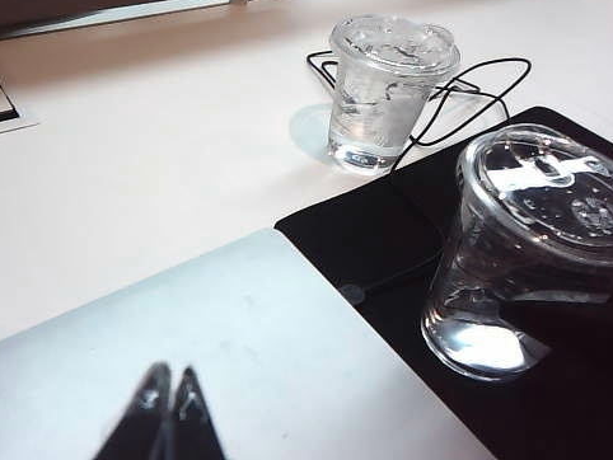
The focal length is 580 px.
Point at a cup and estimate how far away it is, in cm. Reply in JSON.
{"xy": [538, 234], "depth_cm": 25.7}
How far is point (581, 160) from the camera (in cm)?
29.8
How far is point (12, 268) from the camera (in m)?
0.363
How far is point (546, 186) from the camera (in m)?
0.280
